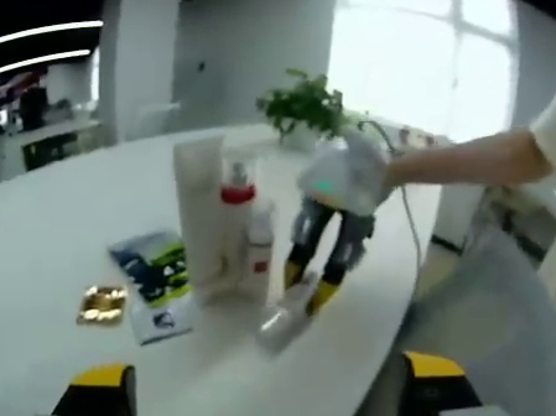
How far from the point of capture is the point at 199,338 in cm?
24.5

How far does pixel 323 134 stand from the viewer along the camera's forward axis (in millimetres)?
1085

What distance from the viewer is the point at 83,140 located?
251.2 cm

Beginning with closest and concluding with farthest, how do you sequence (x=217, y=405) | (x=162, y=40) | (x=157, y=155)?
(x=217, y=405), (x=157, y=155), (x=162, y=40)

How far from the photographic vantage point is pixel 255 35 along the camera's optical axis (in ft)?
8.511

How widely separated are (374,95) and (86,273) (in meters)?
2.516

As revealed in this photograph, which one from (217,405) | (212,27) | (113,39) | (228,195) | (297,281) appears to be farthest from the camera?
(212,27)

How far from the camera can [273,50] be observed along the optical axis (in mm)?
2566

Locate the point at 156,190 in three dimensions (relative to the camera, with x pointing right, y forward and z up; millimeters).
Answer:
(-286, 579, 48)

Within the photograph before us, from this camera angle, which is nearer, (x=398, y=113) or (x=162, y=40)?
(x=398, y=113)

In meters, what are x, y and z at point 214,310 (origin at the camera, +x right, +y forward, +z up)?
(-0.073, 0.285, -0.118)

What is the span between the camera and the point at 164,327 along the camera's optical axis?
24.6cm

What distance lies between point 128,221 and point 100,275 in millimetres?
160

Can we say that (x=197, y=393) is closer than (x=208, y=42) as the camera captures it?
Yes

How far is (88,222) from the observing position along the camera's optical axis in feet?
1.375

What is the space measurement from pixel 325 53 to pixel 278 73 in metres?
0.576

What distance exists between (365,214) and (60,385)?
0.352 m

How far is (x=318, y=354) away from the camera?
0.802 ft

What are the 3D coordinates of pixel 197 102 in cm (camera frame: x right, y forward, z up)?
(-107.7, 332.1, 148.5)

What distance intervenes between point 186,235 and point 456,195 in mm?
2386

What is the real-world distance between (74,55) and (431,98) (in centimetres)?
463.9

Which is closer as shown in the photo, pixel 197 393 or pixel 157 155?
pixel 197 393

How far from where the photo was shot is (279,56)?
8.387ft
